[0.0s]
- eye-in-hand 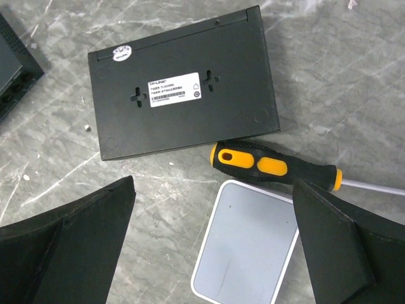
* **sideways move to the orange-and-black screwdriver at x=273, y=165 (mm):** 43 right
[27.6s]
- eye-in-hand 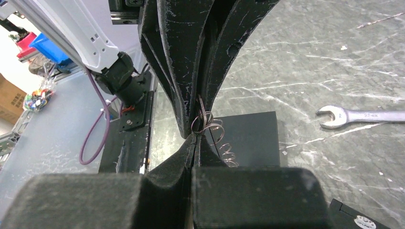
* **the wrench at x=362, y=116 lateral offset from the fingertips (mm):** 248 right
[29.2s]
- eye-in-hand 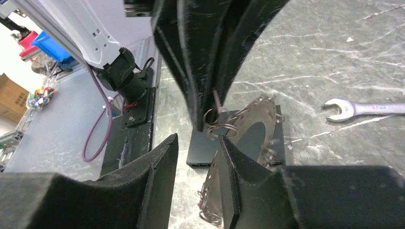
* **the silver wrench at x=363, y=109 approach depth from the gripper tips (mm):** 125
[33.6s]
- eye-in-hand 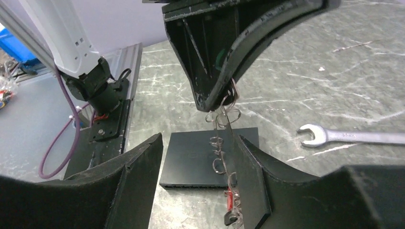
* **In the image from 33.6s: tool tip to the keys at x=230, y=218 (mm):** 197
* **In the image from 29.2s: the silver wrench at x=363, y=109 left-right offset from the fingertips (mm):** 243 right
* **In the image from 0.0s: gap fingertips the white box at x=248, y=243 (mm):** 92
